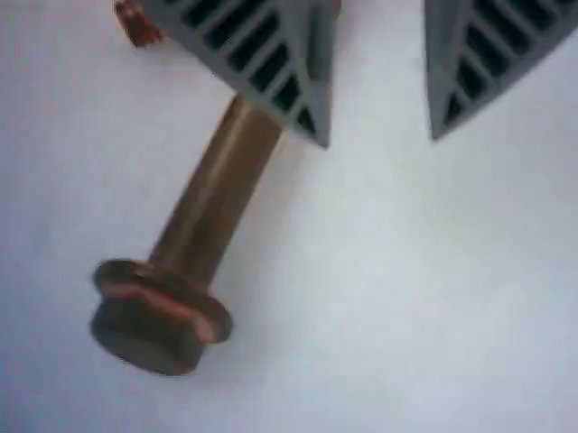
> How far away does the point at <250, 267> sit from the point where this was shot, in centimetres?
Somewhere near 17.9 cm.
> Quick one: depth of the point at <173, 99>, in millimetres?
160 mm.
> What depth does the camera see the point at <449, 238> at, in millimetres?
163 mm, roughly.
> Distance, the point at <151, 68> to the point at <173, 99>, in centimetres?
Roughly 1.4 cm in a straight line.
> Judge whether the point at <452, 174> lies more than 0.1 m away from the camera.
yes
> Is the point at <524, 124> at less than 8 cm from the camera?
no
